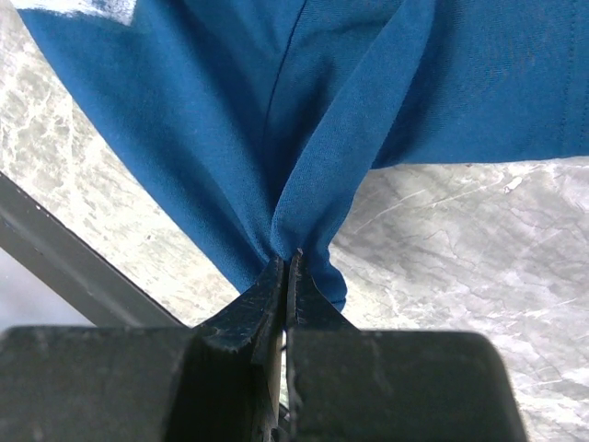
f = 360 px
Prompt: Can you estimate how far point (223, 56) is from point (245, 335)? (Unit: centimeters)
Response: Approx. 15.8 cm

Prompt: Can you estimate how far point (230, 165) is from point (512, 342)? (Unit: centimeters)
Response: Approx. 18.8 cm

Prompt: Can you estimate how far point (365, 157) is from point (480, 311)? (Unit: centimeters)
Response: Approx. 12.2 cm

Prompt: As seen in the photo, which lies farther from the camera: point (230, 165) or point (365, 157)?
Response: Point (230, 165)

